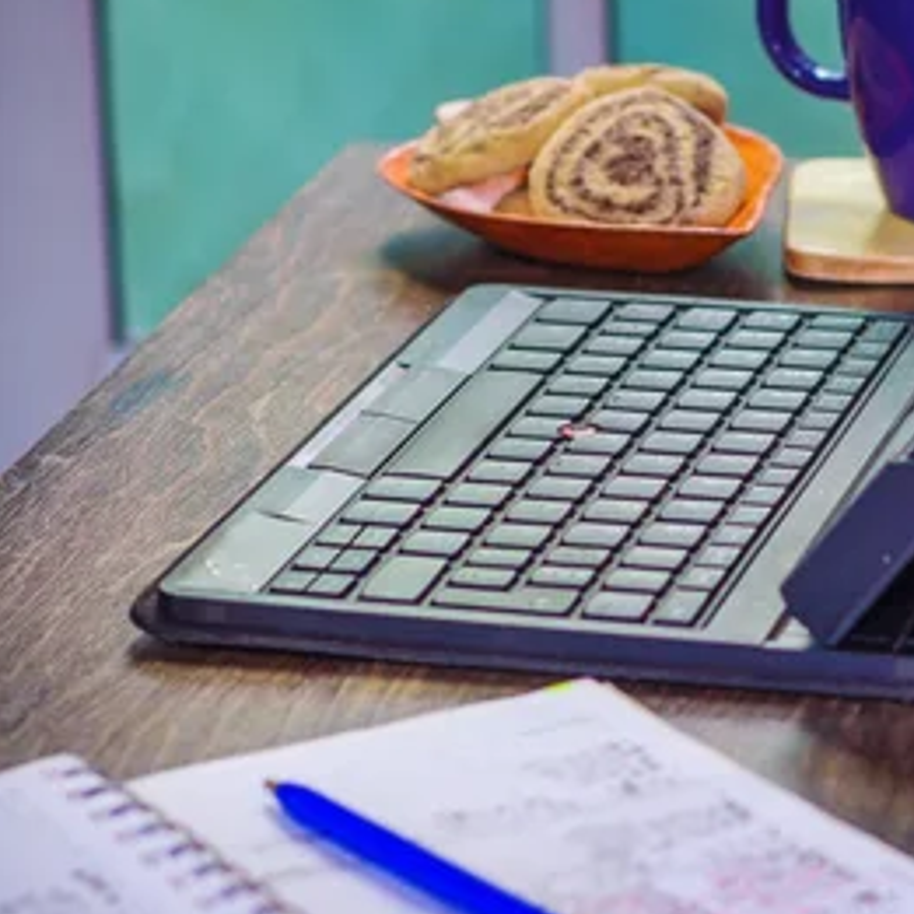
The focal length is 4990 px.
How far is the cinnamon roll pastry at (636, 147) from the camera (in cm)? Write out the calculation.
Edges: (528, 170), (745, 169)
True span ≈ 6.5 cm
Span in pixels = √((745 - 528)² + (170 - 169)²) = 217 px
Depth = focal length × true span / span in pixels = 4990 × 6.5 / 217 = 149.5 cm
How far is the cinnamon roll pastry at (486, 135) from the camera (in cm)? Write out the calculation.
Edges: (410, 170), (582, 98)
True span ≈ 5.7 cm
Span in pixels = √((582 - 410)² + (170 - 98)²) = 186 px
Depth = focal length × true span / span in pixels = 4990 × 5.7 / 186 = 152.9 cm
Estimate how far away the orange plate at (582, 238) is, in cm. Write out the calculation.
Edges: (380, 177), (784, 159)
True span ≈ 12.0 cm
Span in pixels = √((784 - 380)² + (177 - 159)²) = 404 px
Depth = focal length × true span / span in pixels = 4990 × 12.0 / 404 = 148.2 cm
